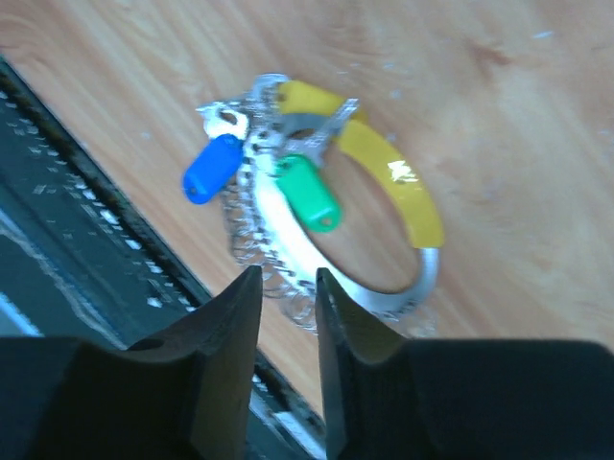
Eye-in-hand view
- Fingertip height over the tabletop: 7.0 cm
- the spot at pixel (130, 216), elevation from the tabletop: 0.0 cm
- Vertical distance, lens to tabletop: 20.2 cm
